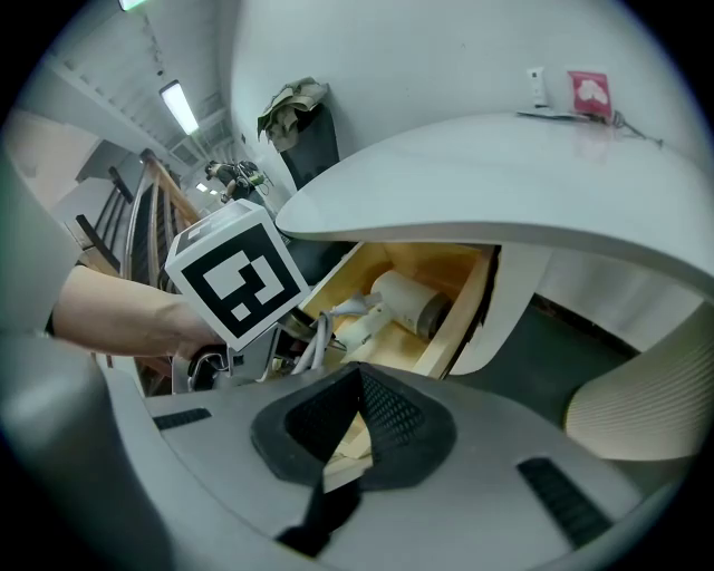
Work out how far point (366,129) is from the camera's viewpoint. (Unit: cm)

~62.6 centimeters

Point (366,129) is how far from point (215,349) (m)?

~0.927 meters

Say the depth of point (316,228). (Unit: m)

~0.111 meters

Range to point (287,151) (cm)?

~79.5 centimeters

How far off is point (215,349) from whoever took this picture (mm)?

~102 millimeters

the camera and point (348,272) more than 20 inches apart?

no

